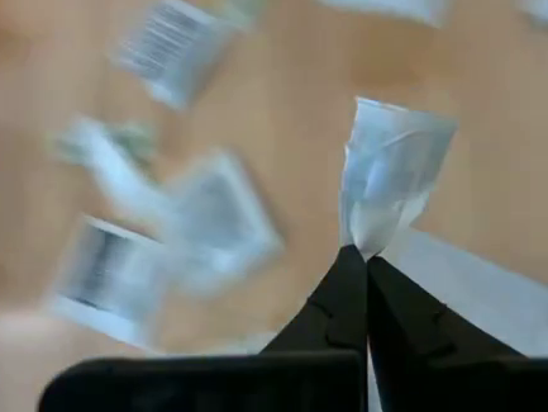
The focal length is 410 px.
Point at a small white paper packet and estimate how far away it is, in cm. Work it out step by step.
Position in the image: (171, 50)
Opposite edges: (148, 88), (194, 8)
Size in the image = √((194 − 148)² + (88 − 8)²) = 92 px
Real size ≈ 5.0 cm
Distance from the camera = focal length × real size / size in the image = 410 × 5.0 / 92 = 22.3 cm
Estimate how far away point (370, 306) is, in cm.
8.4
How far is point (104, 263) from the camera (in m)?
0.201
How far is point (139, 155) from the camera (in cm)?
21.0
